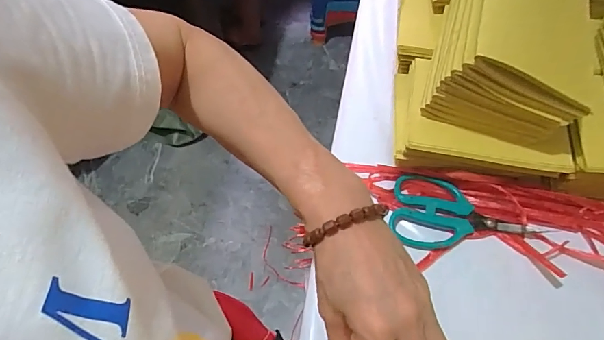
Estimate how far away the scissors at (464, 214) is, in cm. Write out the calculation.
Edges: (398, 207), (548, 232)
Real size parallel to the image plane ≈ 15.9 cm
Apparent size = √((548 − 398)² + (232 − 207)²) = 152 px
Focal length ≈ 410 px
Distance = focal length × real size / apparent size = 410 × 15.9 / 152 = 42.9 cm
